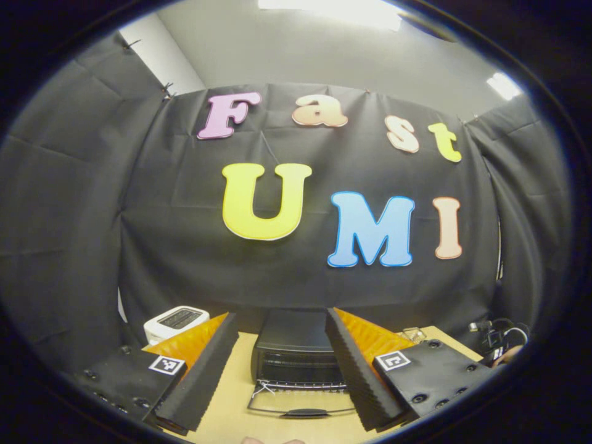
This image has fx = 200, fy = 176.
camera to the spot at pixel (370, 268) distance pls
710 millimeters.

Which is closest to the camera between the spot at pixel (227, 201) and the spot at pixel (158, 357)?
The spot at pixel (158, 357).

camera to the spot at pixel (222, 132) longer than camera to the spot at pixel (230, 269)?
Yes.

